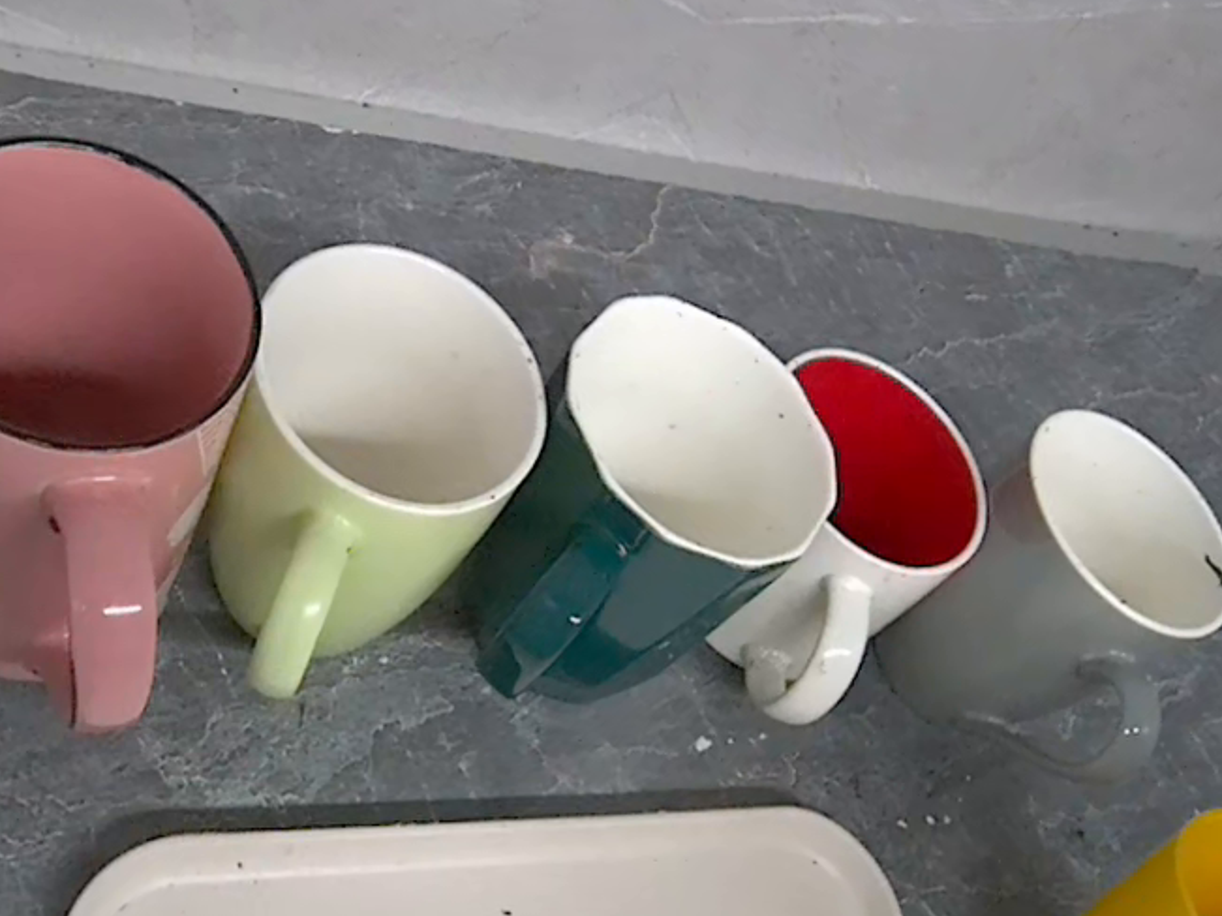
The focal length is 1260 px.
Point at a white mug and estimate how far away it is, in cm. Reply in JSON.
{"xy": [931, 498], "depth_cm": 44.3}
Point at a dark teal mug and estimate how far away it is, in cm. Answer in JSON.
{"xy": [556, 575], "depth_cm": 35.6}
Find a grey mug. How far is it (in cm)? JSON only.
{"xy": [1093, 582], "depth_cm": 39.5}
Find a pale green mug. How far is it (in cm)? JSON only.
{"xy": [393, 419], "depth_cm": 37.8}
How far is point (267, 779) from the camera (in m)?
0.376
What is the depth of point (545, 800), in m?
0.406
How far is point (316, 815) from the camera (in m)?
0.376
